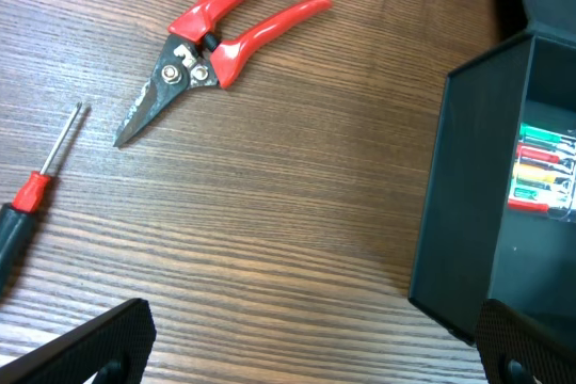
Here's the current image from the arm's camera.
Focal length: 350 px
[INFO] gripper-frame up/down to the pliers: up: 45 mm
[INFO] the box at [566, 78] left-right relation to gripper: right
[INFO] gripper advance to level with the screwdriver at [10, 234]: 100 mm
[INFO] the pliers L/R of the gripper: left
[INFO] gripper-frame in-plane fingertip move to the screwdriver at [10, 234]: left: 181 mm / down: 39 mm
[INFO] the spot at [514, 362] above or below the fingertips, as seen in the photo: below
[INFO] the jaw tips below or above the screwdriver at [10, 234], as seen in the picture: below
